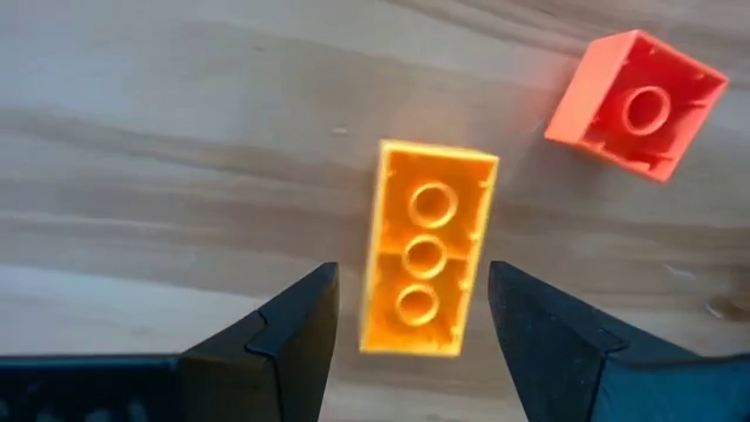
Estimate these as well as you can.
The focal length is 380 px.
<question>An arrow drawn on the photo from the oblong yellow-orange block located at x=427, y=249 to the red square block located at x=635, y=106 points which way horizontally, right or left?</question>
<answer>right</answer>
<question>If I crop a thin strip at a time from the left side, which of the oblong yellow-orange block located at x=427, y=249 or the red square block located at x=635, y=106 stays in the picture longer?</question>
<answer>the red square block</answer>
